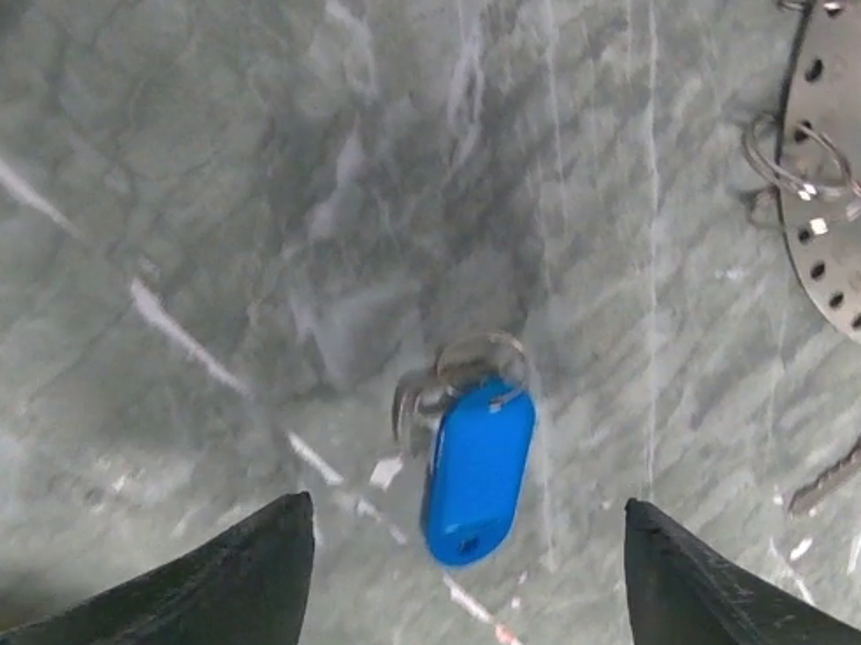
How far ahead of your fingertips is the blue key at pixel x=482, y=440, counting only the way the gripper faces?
18 mm along the approach axis.

